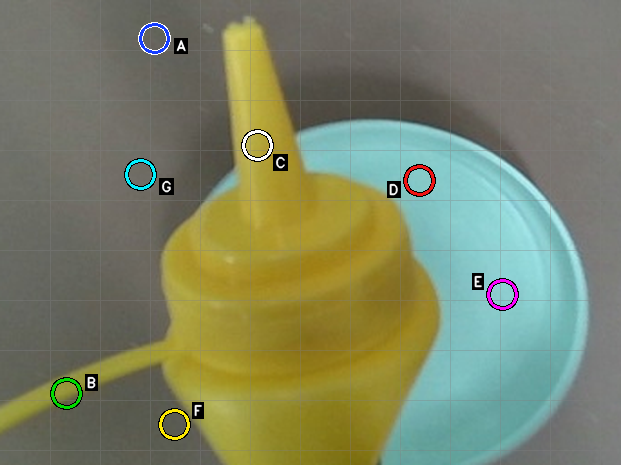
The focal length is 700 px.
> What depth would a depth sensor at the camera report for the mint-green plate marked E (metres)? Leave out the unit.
0.348
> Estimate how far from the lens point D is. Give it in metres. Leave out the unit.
0.330
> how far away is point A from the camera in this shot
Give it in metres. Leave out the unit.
0.335
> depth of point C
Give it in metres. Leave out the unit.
0.103
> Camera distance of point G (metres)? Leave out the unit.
0.363
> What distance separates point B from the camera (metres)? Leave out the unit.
0.418
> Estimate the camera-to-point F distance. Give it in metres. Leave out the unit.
0.419
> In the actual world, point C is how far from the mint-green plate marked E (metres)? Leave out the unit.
0.271
